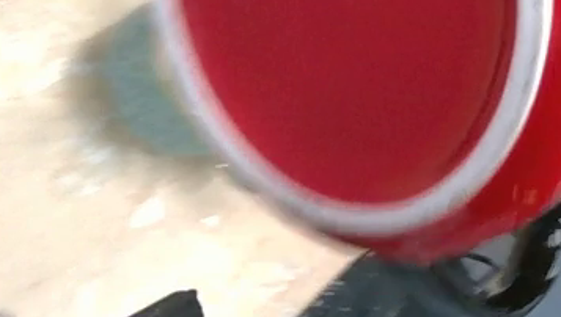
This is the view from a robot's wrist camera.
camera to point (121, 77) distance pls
Point (121, 77) appears at a camera distance of 490 millimeters.
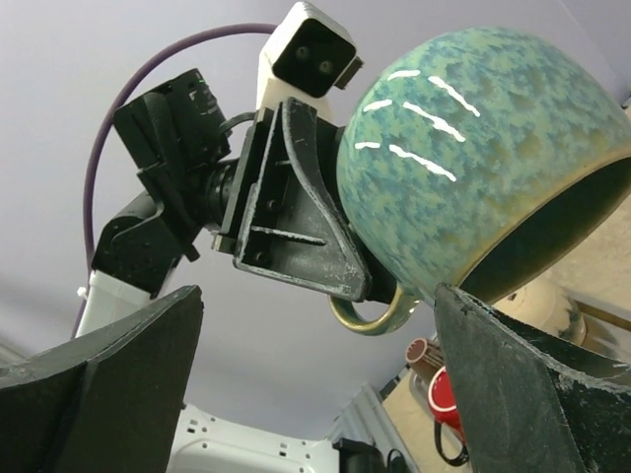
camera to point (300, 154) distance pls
Point (300, 154) appears at a camera distance of 229 millimeters.
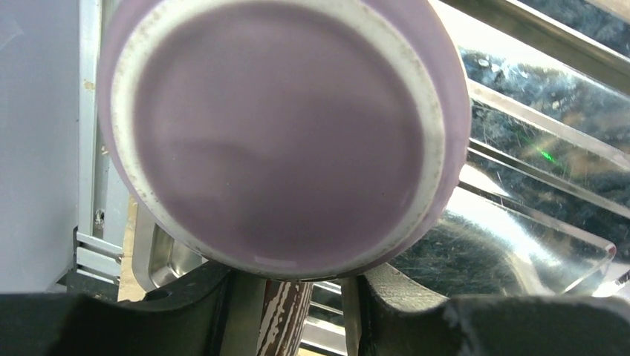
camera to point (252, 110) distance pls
Point (252, 110) appears at a camera distance of 68 millimeters.
